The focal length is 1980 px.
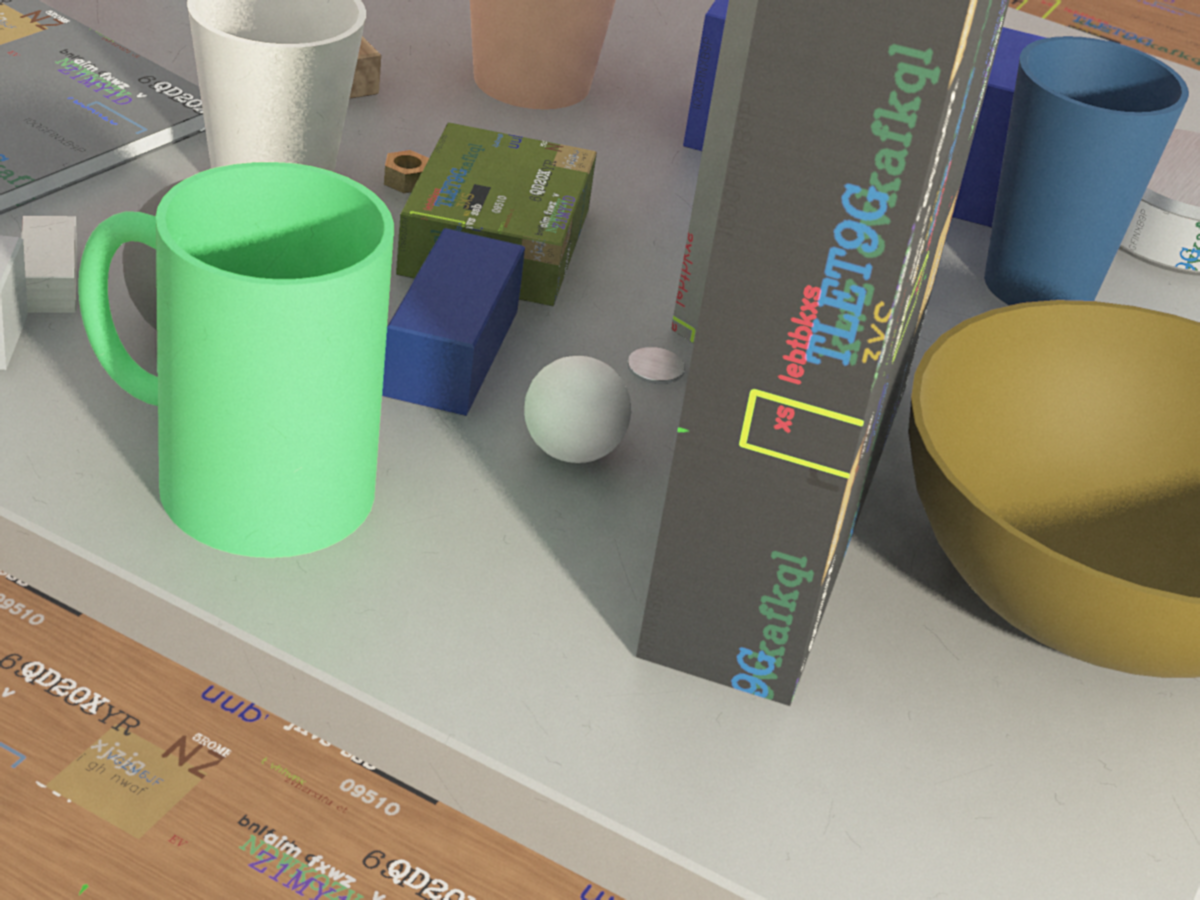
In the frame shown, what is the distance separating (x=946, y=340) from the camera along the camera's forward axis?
28.08 inches

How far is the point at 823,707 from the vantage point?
2.151 feet

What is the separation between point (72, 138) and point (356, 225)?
0.251 meters

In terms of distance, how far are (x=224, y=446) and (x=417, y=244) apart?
0.193 metres

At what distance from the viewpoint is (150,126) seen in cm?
88.4

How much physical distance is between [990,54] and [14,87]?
454 mm

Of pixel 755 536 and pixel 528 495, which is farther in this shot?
pixel 528 495

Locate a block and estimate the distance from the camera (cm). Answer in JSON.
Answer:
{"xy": [50, 263], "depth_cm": 77.6}

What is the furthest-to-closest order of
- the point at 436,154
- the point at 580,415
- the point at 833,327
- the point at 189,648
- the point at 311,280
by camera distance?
the point at 436,154 → the point at 580,415 → the point at 189,648 → the point at 311,280 → the point at 833,327

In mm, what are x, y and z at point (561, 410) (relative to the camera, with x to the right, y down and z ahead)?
(-14, -14, 718)

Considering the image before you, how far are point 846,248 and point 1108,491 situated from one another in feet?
0.821

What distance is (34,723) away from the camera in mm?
1624

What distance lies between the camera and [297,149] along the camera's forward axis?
2.750ft

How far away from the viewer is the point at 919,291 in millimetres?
685

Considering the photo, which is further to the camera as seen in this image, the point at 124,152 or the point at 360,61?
the point at 360,61

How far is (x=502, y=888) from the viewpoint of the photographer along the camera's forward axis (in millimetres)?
1548

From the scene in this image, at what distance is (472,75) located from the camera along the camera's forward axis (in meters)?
0.984

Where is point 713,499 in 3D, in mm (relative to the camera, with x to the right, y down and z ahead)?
(35, 15, 616)
